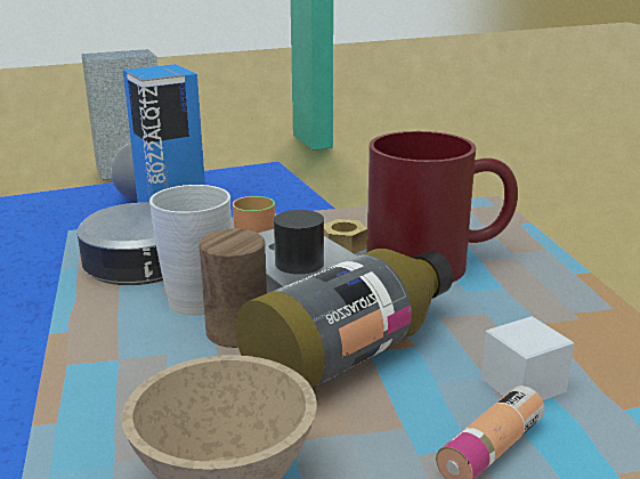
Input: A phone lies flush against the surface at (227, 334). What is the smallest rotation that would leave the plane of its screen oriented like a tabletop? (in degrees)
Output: 90
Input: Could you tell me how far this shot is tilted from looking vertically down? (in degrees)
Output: 67
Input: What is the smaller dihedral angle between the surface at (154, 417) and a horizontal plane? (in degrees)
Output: 67
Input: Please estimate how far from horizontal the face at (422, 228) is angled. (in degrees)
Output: 90
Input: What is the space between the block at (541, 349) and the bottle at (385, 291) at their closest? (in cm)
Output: 4.4
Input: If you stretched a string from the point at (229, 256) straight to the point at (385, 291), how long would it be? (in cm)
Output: 9.4
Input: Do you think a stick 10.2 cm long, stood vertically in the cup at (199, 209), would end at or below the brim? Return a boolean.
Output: False
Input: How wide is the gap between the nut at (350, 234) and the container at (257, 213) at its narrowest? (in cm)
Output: 4.1
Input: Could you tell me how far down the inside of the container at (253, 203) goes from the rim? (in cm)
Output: 2.6
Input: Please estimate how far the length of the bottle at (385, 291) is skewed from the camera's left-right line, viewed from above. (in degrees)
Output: 43
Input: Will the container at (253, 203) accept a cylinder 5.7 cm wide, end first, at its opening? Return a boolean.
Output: False
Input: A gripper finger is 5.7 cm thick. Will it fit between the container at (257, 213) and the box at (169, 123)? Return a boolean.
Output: False
